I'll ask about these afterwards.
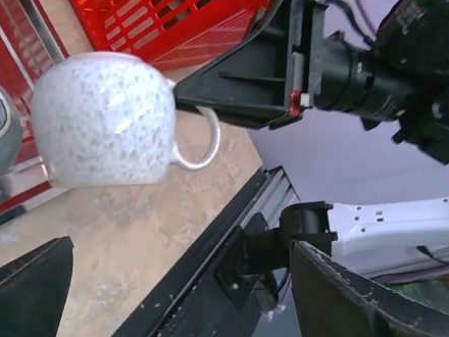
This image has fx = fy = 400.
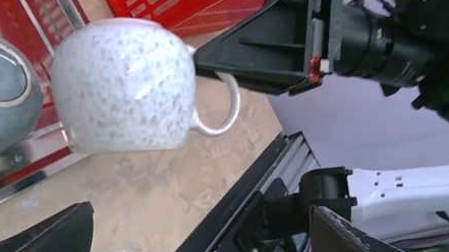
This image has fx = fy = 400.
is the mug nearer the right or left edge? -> left
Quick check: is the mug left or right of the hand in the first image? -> left
